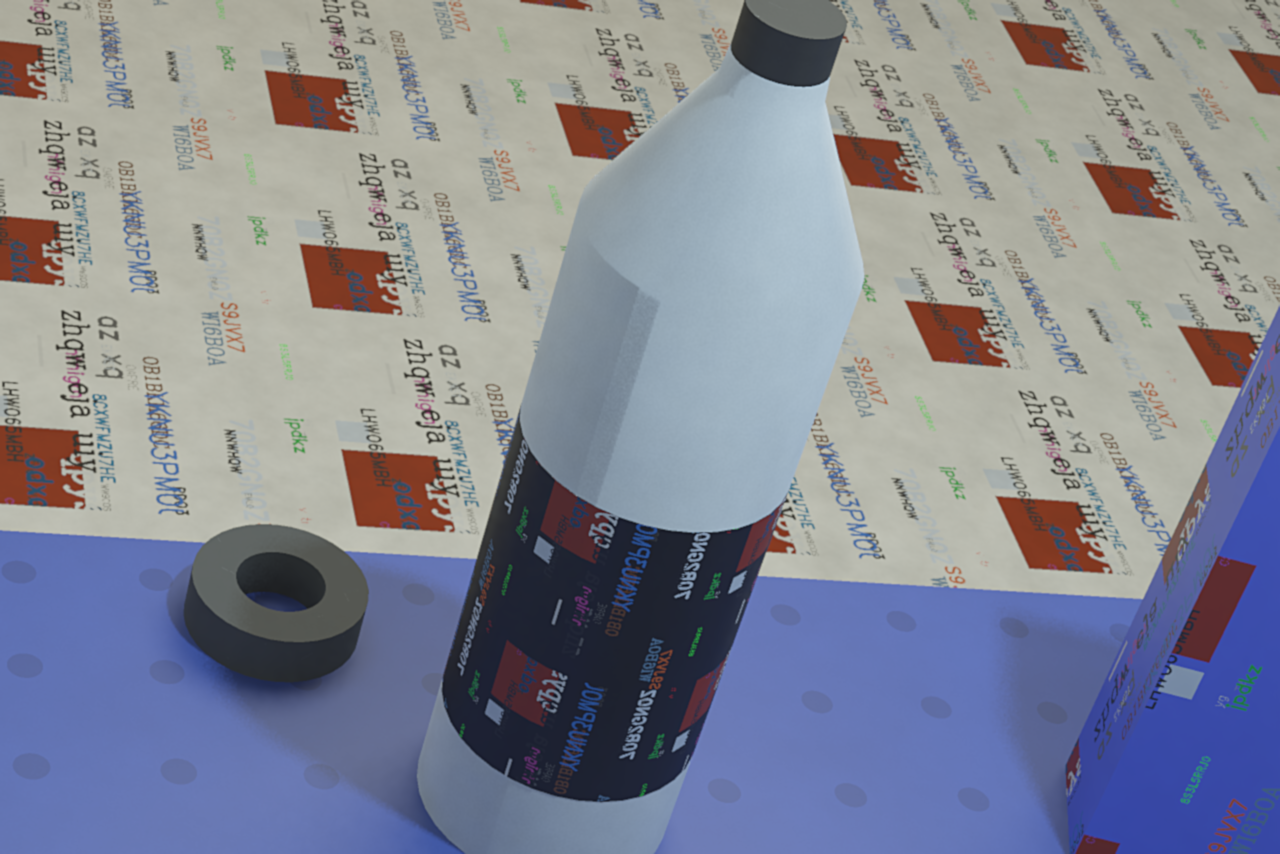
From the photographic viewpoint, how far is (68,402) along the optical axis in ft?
8.427

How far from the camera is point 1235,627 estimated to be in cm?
97.4

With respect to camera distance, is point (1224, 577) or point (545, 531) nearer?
point (545, 531)

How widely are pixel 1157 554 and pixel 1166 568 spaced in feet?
5.976

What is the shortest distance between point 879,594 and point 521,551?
0.269 meters

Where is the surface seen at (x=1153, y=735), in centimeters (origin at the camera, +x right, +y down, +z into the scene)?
(17.7, 10.6, 100.4)

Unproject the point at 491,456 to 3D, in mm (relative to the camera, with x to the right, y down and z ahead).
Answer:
(-136, 27, 2662)

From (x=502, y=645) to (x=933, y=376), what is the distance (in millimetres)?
2066

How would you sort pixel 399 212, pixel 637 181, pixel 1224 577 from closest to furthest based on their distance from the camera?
pixel 637 181, pixel 1224 577, pixel 399 212

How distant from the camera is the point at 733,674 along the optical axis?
3.537ft

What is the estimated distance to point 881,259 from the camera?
311.6cm

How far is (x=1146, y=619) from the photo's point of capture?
102.4cm

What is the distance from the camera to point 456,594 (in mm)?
1074

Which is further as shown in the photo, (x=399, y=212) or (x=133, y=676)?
(x=399, y=212)

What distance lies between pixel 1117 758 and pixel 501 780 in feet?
0.728

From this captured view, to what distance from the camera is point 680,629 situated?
906mm

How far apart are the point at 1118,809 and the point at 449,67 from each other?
7.475ft

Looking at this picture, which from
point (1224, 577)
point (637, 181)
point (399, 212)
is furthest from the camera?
point (399, 212)

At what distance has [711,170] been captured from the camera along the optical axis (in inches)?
32.65

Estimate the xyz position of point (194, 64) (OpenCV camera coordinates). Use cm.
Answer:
(-47.0, -38.2, 307.6)

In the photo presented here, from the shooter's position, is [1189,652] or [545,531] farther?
[1189,652]

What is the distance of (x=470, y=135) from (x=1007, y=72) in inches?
30.46

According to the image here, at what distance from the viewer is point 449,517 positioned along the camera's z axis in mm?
2576
